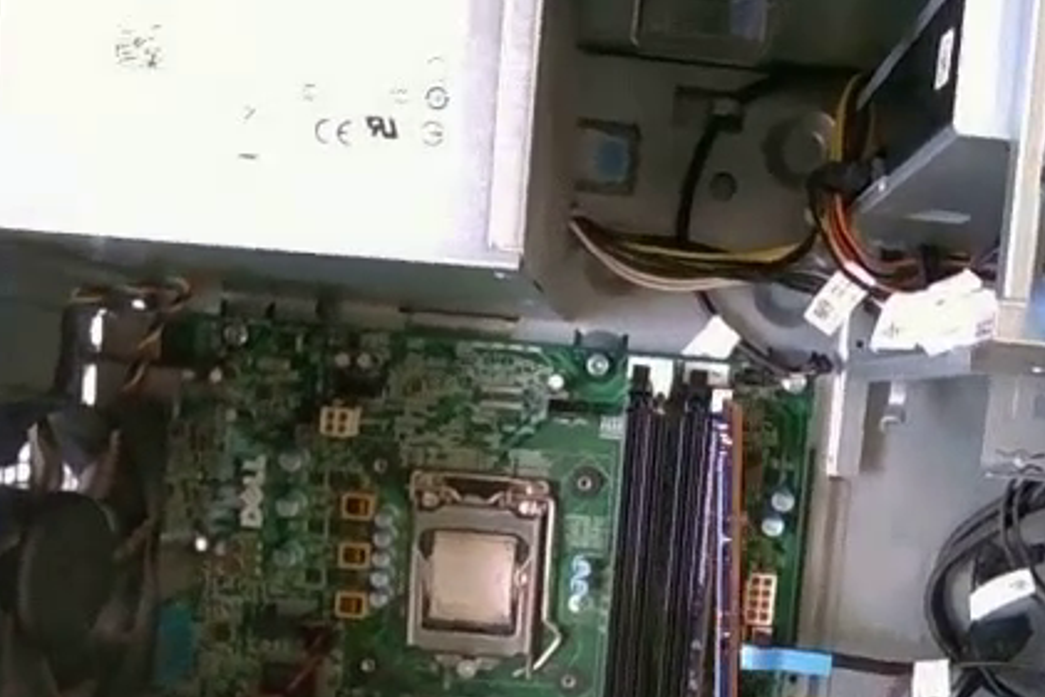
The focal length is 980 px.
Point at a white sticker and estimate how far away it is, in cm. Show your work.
Pixel: (842, 296)
Endpoints: (812, 325), (854, 283)
Span in pixels = sqrt((854 - 812)^2 + (325 - 283)^2) = 59 px
Actual span: about 2.0 cm
Distance from the camera = focal length * actual span / span in pixels = 980 * 2.0 / 59 = 33.2 cm
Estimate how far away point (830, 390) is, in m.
0.368
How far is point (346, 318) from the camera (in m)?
0.363
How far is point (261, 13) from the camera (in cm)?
21.0
